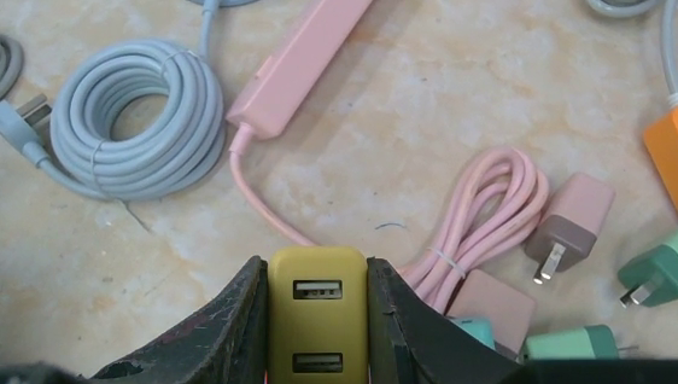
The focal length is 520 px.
Input: Give me the depth of the surface at x=555, y=182. In centimetres, please. A rough figure will do. Don't use digits.
Output: thirty-three centimetres
Input: How distant is the surface at x=638, y=141 from the surface at x=352, y=75 (centimetres)? A rough figure will do. Don't use digits.
Output: nineteen centimetres
Input: Which has the larger depth value, the surface at x=498, y=162 or the surface at x=352, y=75?
Output: the surface at x=352, y=75
Input: The surface at x=638, y=141 is how far from the camera (centimetres)? A rough figure will do. Don't use digits.
Output: thirty-four centimetres
Input: Estimate the distance from the camera to the surface at x=259, y=91. In centimetres, please. A rough figure will do. Don't use digits.
Output: thirty-one centimetres
Input: Estimate the true distance between the surface at x=498, y=162 and the surface at x=57, y=255. In centimetres, please. A rough figure will do. Don't use digits.
Output: twenty-eight centimetres
Input: How far is the surface at x=319, y=193 from me, looking through this camera (centimetres)? A rough figure will do. Don't use digits.
Output: thirty-three centimetres
